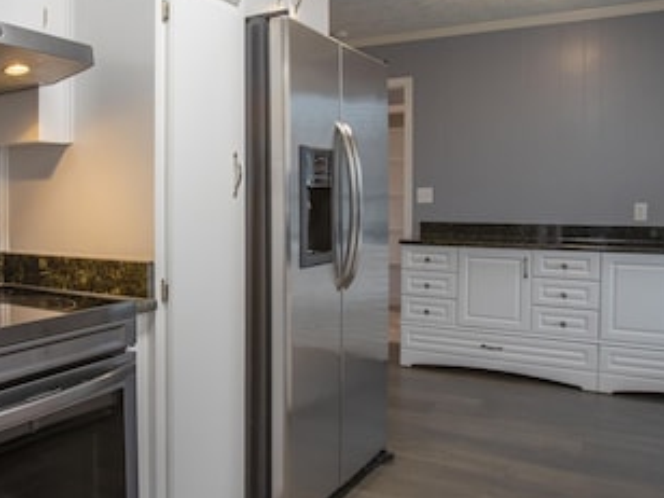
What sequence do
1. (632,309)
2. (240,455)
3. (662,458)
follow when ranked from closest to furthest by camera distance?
(240,455) < (662,458) < (632,309)

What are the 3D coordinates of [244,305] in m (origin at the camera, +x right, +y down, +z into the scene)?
(-0.30, 0.19, 2.28)

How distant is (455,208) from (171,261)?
3637 millimetres

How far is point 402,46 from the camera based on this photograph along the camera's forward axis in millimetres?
5353

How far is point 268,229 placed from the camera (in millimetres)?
2264

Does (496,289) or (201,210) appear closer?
(201,210)

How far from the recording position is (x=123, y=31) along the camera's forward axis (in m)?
1.83

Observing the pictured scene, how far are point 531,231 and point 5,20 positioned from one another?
4081 mm

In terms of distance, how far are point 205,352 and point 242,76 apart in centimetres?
90

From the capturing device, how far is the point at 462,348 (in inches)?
187

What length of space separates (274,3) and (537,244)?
2788 mm

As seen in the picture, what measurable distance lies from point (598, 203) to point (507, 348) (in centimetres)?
117

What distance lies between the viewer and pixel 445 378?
462 centimetres

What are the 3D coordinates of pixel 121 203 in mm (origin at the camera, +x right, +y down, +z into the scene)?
(-597, -128, 1857)

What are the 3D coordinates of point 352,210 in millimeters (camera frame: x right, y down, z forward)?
(63, -148, 2584)

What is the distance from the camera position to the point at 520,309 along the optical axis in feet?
15.1

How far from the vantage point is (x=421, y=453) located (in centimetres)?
326

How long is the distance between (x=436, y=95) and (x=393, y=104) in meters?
0.79

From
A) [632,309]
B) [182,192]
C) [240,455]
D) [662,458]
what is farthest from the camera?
[632,309]

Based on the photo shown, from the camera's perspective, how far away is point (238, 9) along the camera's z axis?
7.16 ft

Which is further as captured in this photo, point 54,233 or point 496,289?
point 496,289

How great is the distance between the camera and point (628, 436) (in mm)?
3678

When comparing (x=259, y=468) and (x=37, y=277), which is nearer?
(x=37, y=277)
